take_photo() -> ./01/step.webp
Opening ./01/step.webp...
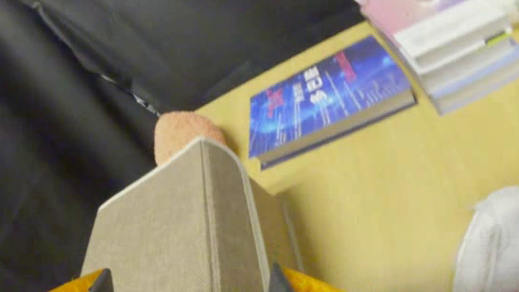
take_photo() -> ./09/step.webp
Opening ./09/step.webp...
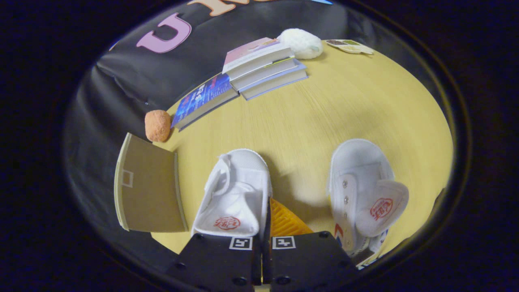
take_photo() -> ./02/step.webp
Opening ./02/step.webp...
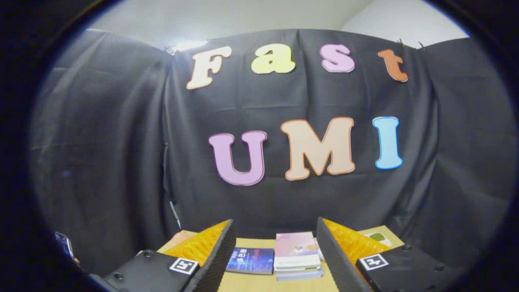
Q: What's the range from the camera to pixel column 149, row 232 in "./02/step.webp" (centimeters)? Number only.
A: 69.5
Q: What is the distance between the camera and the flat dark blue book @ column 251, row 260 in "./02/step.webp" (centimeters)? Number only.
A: 48.6
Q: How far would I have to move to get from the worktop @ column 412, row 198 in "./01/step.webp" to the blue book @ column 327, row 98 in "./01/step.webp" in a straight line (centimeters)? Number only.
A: 21.6
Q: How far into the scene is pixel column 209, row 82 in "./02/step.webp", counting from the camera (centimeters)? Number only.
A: 87.8
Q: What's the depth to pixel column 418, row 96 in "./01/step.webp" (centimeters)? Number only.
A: 39.9
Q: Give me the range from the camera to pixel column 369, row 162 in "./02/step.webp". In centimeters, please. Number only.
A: 69.8
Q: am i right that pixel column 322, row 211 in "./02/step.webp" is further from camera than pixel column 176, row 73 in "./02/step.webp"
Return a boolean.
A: false
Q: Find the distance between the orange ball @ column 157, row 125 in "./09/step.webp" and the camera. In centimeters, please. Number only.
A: 37.4
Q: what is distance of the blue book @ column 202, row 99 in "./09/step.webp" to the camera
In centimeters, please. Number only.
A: 33.8
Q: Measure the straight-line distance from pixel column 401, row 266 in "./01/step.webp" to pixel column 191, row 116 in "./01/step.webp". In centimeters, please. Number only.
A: 44.2
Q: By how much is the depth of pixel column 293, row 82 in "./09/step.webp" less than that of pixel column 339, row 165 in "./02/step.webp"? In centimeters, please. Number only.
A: 45.7
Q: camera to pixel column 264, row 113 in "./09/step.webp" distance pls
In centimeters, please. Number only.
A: 26.3
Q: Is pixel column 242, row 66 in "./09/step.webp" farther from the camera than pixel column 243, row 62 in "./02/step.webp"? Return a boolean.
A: false
